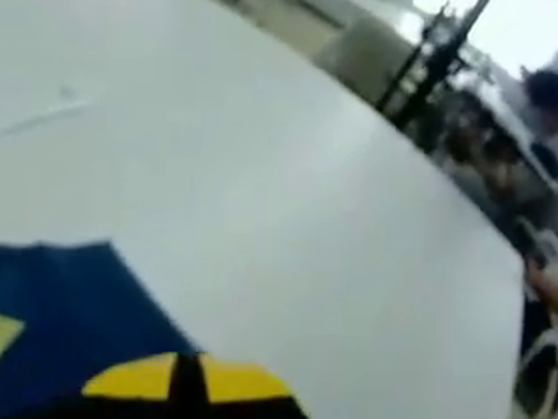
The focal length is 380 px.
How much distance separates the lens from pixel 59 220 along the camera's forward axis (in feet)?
0.776

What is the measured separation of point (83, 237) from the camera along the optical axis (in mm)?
239

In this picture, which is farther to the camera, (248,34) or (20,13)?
(248,34)

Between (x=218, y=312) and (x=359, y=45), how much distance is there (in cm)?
205.2

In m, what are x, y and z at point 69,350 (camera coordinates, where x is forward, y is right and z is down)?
(0.183, -0.117, 0.085)

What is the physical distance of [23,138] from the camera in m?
0.263

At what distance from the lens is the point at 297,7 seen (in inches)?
165.33

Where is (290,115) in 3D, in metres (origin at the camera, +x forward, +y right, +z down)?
(0.492, 0.018, -0.123)

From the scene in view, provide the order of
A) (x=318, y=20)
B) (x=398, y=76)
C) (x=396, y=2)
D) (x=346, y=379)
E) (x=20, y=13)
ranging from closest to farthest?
(x=346, y=379) → (x=20, y=13) → (x=398, y=76) → (x=396, y=2) → (x=318, y=20)

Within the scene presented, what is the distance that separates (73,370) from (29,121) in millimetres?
231

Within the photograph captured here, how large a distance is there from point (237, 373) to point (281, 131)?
383 mm

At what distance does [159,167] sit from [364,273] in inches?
8.56

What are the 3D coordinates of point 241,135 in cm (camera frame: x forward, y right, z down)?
(40.9, -4.1, -8.2)

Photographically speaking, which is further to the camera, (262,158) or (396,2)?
(396,2)

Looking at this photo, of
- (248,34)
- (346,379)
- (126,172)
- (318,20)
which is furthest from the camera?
(318,20)

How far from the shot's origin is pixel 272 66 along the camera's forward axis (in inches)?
22.98

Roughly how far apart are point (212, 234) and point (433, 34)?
159.9 cm

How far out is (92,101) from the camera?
0.335 m

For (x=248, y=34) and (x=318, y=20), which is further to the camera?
(x=318, y=20)

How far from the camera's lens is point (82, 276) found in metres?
0.218

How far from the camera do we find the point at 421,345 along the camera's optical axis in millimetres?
332

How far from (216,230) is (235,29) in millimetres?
486

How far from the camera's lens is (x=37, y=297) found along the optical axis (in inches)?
7.52
